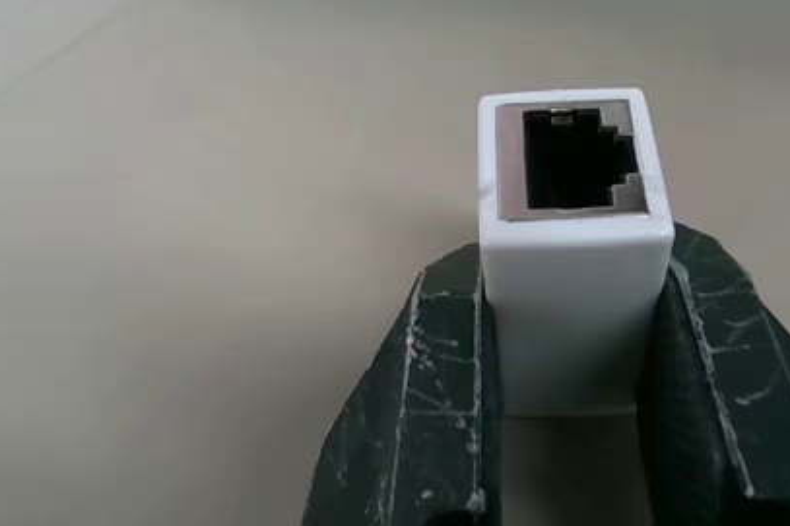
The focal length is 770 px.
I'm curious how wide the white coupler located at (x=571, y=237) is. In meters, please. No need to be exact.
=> roughly 0.02 meters
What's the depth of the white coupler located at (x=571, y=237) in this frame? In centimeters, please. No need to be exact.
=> roughly 7 centimeters
